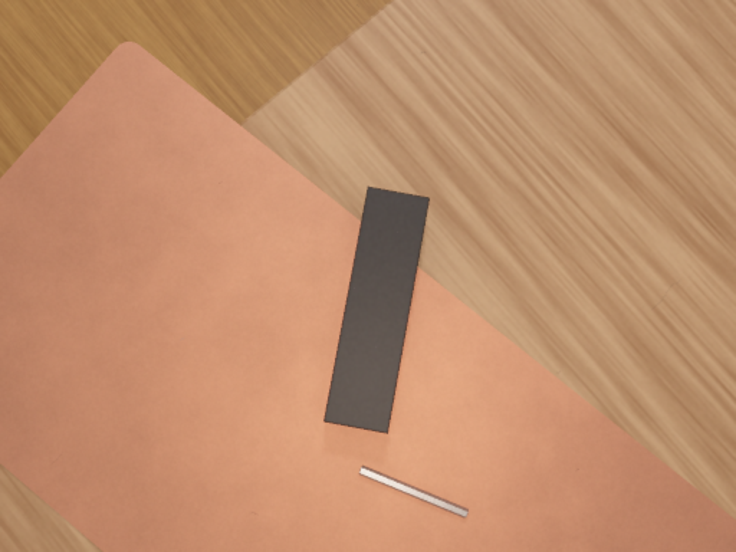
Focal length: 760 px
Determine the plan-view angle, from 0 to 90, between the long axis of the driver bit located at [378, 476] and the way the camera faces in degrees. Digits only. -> 72
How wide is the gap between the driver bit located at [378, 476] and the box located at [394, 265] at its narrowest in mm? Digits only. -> 19
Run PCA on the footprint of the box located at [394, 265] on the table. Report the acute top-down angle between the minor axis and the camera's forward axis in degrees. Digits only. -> 80
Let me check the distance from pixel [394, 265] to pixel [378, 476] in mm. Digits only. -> 105
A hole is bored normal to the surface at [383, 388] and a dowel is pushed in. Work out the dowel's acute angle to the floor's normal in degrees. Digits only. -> 0
